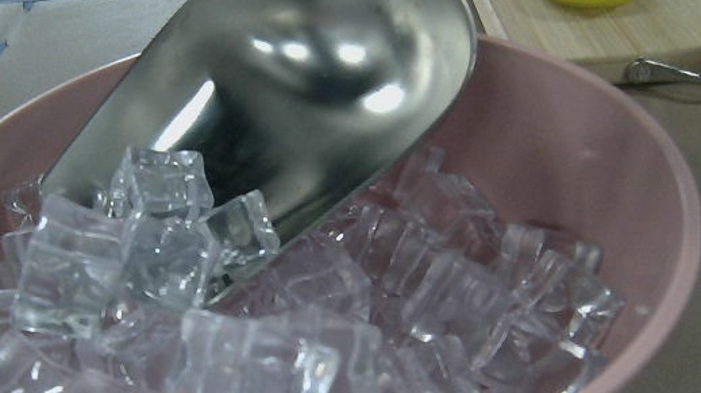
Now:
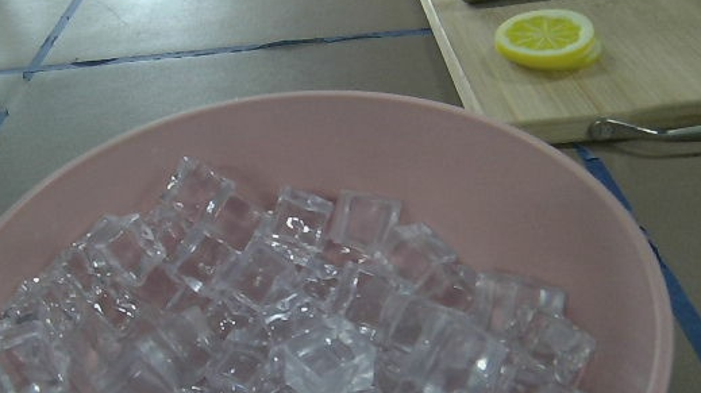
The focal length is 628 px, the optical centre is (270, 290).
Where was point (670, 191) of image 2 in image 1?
out of view
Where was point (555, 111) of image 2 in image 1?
[591, 50]
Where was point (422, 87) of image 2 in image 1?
hidden
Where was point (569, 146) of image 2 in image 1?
hidden
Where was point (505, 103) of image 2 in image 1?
[537, 41]
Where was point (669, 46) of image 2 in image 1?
out of view
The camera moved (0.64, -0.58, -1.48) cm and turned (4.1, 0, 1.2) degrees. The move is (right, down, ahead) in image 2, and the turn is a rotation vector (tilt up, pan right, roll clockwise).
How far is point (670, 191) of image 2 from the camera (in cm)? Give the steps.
Same point in image 1: out of view, so can't triangulate
Depth by eye ≈ 33.5 cm
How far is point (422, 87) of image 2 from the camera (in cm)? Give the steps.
Same point in image 1: hidden, so can't triangulate
Depth by eye ≈ 44.6 cm
